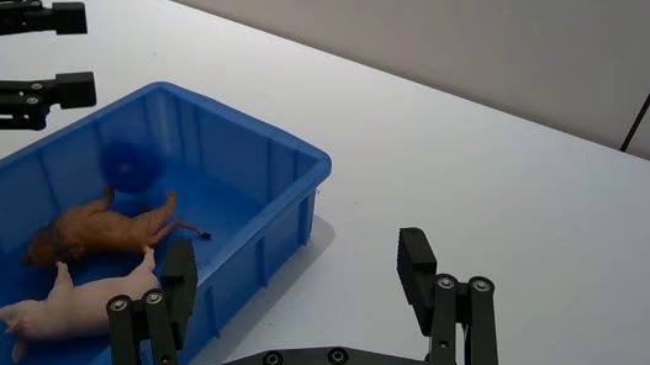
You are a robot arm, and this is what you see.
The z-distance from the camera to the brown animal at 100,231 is 13.0 in.
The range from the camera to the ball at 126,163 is 14.6 in.
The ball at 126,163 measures 1.9 in across.
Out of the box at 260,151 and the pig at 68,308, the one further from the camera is the box.
